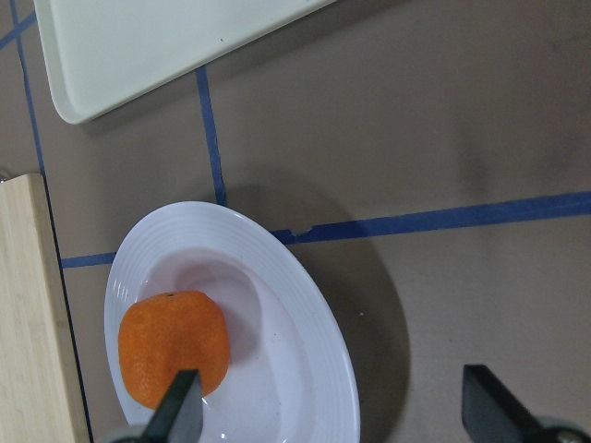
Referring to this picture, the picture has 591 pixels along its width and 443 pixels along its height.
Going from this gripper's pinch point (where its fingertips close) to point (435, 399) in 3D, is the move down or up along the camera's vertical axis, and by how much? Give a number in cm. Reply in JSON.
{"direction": "down", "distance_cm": 3.0}

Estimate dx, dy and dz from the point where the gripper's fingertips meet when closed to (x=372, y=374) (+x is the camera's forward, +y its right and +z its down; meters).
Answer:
(0.070, 0.028, 0.024)

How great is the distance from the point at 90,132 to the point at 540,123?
1.094 feet

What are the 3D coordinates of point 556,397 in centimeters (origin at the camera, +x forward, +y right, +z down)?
(18.2, 10.9, 7.7)

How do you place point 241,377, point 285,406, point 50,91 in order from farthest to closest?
point 50,91 > point 241,377 > point 285,406

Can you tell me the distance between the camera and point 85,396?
0.421 metres

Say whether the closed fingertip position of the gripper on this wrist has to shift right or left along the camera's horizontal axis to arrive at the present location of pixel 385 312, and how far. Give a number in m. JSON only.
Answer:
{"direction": "right", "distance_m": 0.033}

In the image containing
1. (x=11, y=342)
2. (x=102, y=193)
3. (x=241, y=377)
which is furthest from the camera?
(x=11, y=342)

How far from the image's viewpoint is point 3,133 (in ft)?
1.488

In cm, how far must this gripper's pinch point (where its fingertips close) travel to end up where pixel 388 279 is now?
7.4

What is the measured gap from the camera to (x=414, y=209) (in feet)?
0.681

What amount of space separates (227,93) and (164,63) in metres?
0.061

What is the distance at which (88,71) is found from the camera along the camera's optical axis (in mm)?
344

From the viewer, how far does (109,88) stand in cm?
33.0

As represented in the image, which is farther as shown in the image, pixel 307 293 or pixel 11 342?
pixel 11 342

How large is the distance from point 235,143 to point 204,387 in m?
0.146

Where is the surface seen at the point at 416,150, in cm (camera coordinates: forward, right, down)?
(20.4, 5.5, -3.2)

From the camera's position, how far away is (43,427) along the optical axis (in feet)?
1.529

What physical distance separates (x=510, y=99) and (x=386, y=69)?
5.9 centimetres

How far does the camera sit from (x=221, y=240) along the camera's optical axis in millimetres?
247

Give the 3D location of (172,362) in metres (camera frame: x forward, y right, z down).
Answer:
(0.230, -0.069, 0.077)

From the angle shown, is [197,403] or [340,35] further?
[340,35]

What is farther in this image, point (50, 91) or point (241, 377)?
point (50, 91)

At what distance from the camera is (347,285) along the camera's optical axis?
0.761 ft

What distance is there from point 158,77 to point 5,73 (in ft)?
0.827

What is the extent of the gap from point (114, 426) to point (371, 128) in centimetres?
36.4

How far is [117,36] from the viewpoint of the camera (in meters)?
0.318
